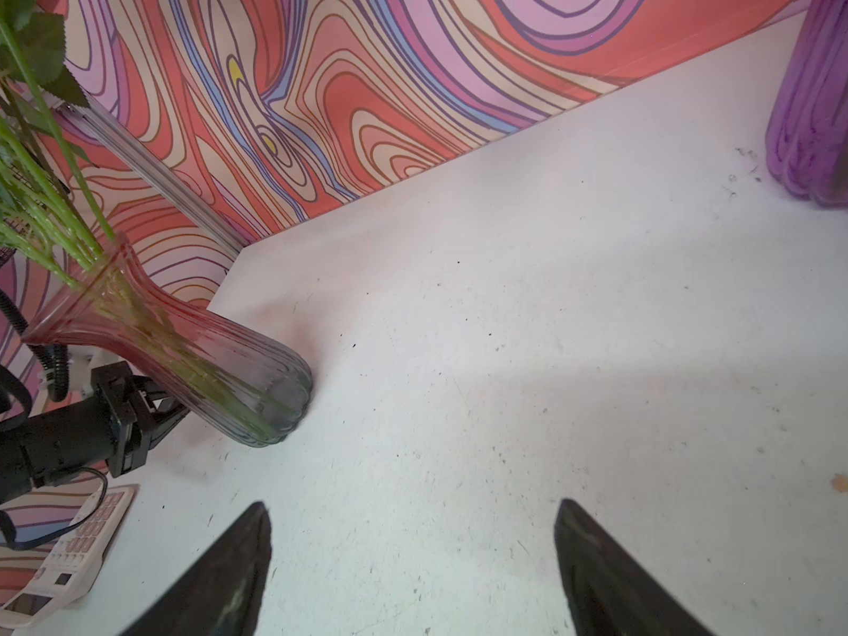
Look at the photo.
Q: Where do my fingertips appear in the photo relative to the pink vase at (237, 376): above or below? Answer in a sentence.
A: The fingertips appear below the pink vase at (237, 376) in the photo.
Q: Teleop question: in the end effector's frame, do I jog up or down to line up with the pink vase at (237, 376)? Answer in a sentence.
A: In the end effector's frame, the vertical direction toward the pink vase at (237, 376) is down.
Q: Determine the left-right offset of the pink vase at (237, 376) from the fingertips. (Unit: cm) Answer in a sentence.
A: Compared with the fingertips, the pink vase at (237, 376) sits off to the side by 15.3 cm left.
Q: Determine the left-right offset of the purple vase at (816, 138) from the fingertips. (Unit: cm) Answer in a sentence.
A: Compared with the fingertips, the purple vase at (816, 138) sits off to the side by 23.7 cm right.
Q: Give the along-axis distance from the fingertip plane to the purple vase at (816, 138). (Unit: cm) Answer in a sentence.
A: Ignoring sideways offset, the purple vase at (816, 138) is ahead of the fingertips along the gripper's pointing direction by 16.0 cm.
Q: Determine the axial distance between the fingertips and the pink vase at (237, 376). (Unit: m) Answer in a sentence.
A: The pink vase at (237, 376) lies ahead of the gripper tips, along the gripper axis, by 0.213 m.
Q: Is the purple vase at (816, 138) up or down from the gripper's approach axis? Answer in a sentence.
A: To aim directly at the purple vase at (816, 138), the end effector must shift, in its own frame, up.
